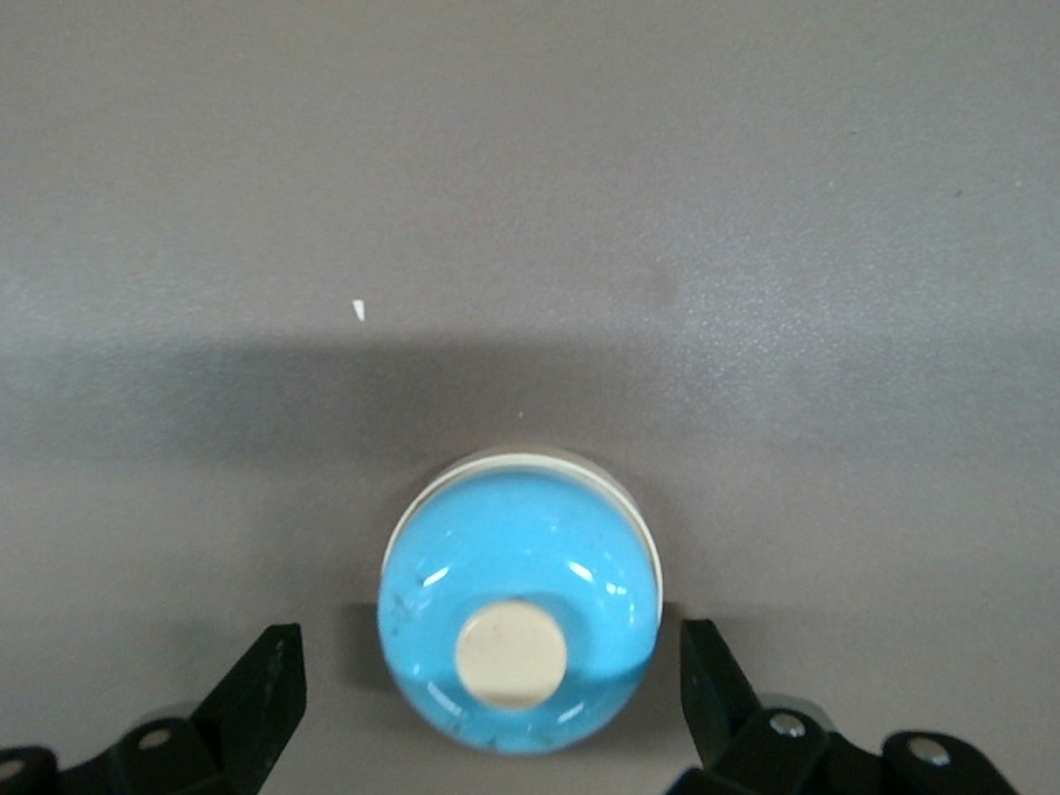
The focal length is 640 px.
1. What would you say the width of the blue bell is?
approximately 5.4 centimeters
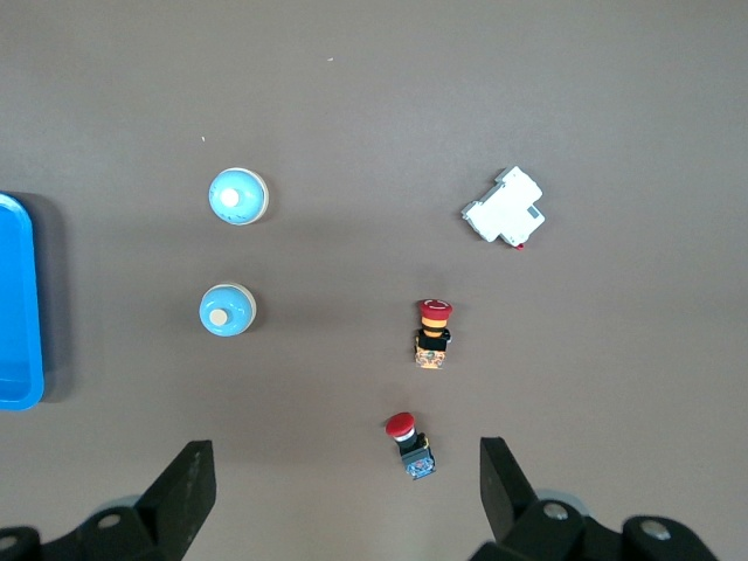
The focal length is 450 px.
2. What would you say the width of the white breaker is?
approximately 8.0 centimeters
